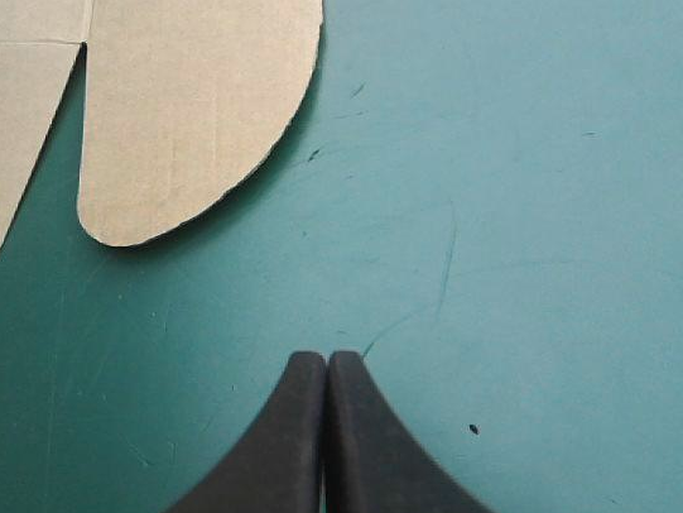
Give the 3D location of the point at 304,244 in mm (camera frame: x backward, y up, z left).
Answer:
(-224, 4, 13)

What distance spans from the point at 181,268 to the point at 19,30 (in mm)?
127

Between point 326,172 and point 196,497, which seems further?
point 326,172

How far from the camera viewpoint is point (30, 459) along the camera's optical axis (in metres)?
0.206

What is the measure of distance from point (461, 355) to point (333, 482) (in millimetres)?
120

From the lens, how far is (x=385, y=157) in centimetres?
23.5

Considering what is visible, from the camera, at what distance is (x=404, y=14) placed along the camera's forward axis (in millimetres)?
255

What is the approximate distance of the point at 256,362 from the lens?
0.695 ft

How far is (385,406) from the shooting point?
0.098 metres

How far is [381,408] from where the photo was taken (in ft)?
0.316

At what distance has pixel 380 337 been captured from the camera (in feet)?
0.697

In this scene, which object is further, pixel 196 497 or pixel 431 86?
pixel 431 86

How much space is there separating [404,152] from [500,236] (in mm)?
48

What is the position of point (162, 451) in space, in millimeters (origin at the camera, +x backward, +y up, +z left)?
(-205, -63, 58)

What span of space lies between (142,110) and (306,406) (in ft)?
0.584

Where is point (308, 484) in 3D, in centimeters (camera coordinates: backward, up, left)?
(-7.7, -2.8, 0.4)

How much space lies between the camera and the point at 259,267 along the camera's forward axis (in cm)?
22.2

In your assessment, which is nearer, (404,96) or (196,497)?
(196,497)

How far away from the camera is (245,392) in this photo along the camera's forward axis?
209mm

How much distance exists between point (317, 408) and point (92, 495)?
141 mm

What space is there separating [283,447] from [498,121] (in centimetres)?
18.1
